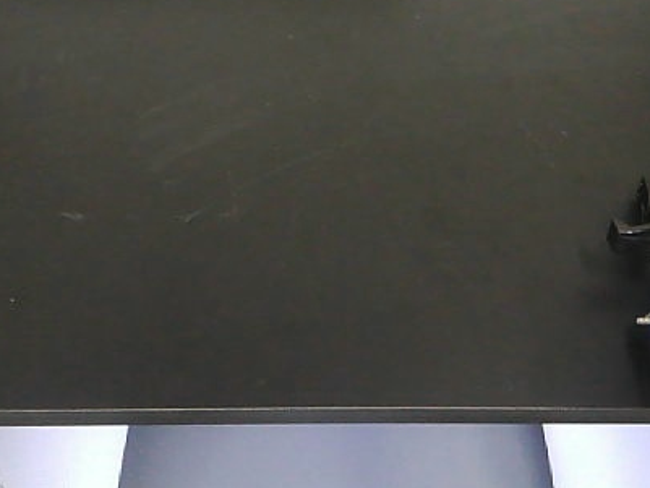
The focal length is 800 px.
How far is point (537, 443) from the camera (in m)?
1.343
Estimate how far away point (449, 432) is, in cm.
135.6
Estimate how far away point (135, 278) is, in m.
0.622
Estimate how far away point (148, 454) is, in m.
1.337
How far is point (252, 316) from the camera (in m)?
0.603
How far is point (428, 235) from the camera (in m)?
0.652
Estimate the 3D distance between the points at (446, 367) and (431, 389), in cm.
2.0
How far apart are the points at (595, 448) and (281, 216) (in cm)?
63.3
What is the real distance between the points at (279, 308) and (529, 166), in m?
0.259
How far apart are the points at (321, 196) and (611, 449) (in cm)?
56.8
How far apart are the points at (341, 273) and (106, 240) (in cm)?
19.4
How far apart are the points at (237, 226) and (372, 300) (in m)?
0.131
